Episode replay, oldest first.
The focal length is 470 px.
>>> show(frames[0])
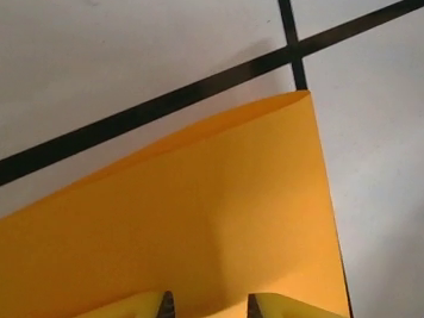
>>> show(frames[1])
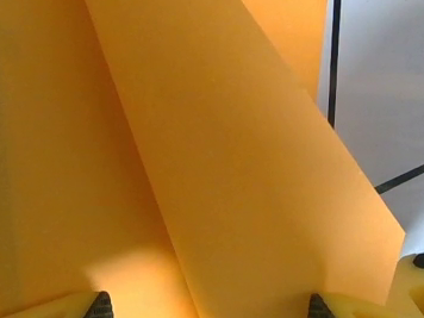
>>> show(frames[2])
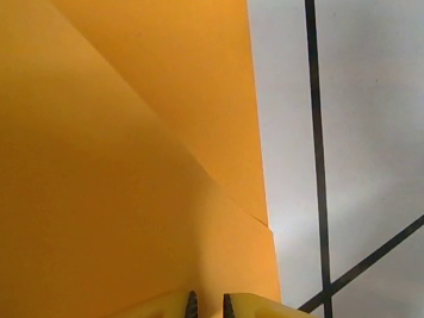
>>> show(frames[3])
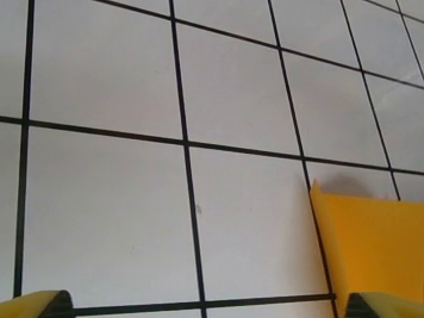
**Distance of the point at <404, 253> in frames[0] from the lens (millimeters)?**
143 millimetres.

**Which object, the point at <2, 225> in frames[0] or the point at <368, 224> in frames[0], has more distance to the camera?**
The point at <368, 224> in frames[0].

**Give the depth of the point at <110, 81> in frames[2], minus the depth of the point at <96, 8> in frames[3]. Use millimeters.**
-233 millimetres.

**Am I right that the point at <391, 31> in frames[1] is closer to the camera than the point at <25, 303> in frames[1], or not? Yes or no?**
No.

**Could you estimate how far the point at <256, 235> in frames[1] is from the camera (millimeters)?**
100 millimetres.

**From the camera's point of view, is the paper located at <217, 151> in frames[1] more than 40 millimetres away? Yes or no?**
Yes.

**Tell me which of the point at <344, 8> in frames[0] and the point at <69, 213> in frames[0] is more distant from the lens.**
The point at <344, 8> in frames[0].

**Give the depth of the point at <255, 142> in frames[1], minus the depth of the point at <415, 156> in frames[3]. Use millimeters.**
-340 millimetres.

